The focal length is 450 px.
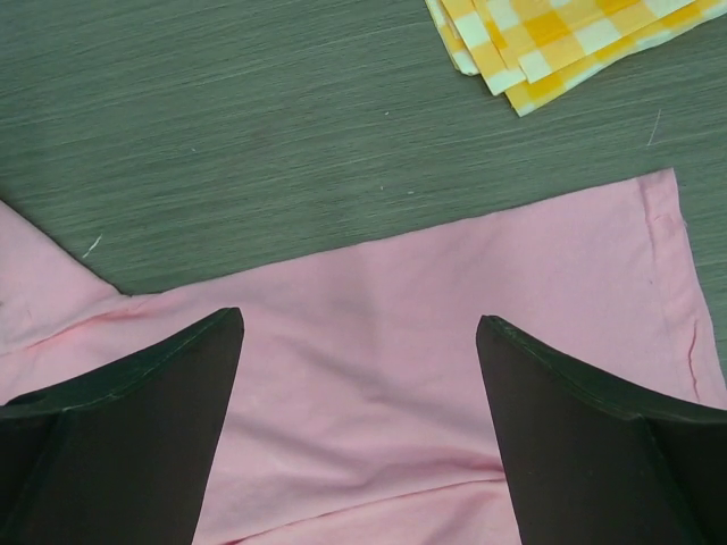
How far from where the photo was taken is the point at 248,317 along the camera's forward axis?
1.089 ft

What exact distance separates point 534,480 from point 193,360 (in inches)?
3.37

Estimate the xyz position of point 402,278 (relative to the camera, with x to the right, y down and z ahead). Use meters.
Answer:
(0.027, 0.005, 0.324)

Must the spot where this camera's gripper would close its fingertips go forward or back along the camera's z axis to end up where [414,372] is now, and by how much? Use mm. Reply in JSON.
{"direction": "forward", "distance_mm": 167}

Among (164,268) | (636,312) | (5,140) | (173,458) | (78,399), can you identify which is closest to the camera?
(78,399)

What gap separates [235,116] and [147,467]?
0.31m

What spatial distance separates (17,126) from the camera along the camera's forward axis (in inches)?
14.57

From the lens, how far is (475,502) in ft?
1.00

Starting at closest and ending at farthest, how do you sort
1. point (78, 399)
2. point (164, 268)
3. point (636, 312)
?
point (78, 399)
point (636, 312)
point (164, 268)

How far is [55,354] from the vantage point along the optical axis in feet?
1.13

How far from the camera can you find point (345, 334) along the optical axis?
12.74 inches

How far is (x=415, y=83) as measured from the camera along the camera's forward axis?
33.6cm

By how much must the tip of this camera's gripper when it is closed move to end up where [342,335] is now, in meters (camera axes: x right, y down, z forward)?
(-0.014, 0.028, 0.175)

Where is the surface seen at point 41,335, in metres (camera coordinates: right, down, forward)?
(-0.254, 0.050, 0.345)

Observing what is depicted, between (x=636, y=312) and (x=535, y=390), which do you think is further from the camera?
(x=636, y=312)

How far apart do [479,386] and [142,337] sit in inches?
9.99

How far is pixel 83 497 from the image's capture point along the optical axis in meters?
0.07

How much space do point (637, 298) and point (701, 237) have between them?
6.1 centimetres

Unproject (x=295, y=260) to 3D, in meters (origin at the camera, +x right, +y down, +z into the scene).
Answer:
(-0.052, -0.008, 0.333)

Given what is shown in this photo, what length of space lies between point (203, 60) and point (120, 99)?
7.6cm

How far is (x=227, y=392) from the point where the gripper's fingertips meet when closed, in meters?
0.05

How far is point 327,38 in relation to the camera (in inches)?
13.65

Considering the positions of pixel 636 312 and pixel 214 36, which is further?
pixel 214 36

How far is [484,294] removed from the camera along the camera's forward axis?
0.32 metres

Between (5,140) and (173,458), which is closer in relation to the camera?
(173,458)

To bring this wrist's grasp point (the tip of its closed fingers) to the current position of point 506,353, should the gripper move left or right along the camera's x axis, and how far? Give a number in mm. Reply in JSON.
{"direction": "right", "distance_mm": 41}

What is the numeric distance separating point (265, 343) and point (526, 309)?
19.0 cm
